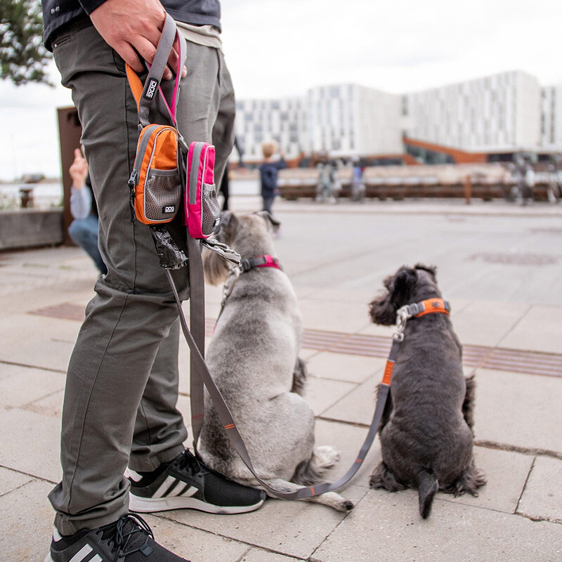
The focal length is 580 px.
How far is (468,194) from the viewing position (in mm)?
23469

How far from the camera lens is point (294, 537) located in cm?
210

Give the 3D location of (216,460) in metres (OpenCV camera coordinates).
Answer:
(-0.26, 0.71, 2.31)

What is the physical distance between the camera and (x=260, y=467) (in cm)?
226

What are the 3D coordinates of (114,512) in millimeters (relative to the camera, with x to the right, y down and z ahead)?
(-511, 712, 1797)

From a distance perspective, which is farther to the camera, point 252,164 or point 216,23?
point 252,164

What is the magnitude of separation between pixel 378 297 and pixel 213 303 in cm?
322

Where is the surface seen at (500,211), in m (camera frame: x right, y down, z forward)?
(7.20, -2.29, 19.16)

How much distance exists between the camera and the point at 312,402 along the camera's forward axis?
3.46 meters

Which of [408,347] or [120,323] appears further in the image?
[408,347]

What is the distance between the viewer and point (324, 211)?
21.4m

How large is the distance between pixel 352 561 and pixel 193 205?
1.29m

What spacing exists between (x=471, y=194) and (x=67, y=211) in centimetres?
1934

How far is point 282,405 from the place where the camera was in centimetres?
235

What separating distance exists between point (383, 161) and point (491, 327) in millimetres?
53372

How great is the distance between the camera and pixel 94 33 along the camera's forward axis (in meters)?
1.76

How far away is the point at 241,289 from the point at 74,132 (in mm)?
8180

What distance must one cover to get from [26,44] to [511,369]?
7.23 metres

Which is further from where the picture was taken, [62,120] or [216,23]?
[62,120]

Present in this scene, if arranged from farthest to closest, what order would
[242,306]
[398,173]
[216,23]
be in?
[398,173] > [242,306] > [216,23]

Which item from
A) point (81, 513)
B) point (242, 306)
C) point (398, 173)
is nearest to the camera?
point (81, 513)

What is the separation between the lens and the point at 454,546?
2.03 metres

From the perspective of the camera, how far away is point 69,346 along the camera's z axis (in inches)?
178
